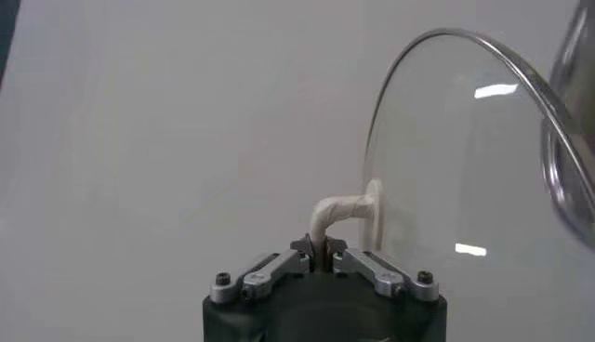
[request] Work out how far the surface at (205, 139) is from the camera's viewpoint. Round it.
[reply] 58 cm
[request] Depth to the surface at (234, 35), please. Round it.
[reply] 61 cm
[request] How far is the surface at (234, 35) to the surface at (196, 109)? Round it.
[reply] 16 cm
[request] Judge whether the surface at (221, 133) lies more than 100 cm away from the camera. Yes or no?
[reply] no
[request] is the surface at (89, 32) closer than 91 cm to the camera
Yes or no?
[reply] yes
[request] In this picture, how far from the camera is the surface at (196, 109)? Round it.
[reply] 60 cm
